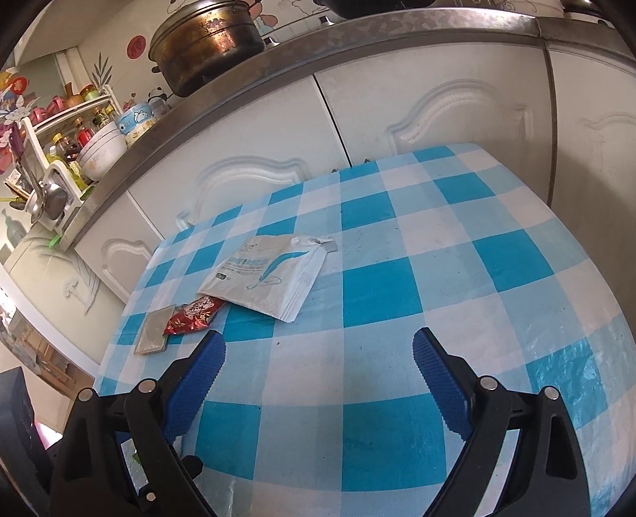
### Need depth of the spot at pixel (421, 195) from the camera.
It's roughly 250 millimeters from the lens.

### Find the distance between the spot at pixel (422, 317) and the camera.
Its depth is about 155 millimeters.

### Where along the depth axis is the spot at pixel (174, 182), counting from the camera?
I'd estimate 387 millimeters.

### depth of the spot at pixel (493, 250)
Approximately 166 millimeters.

### Which lies at a shorter distance from the camera: the spot at pixel (416, 399) or the spot at pixel (518, 147)?
The closer one is the spot at pixel (416, 399).

### Please tell me the depth of the spot at pixel (126, 391) as seen from the camera.
It's about 195 millimeters away.

### How far off is the spot at pixel (174, 182) from the spot at pixel (421, 195)?
The distance is about 401 millimeters.

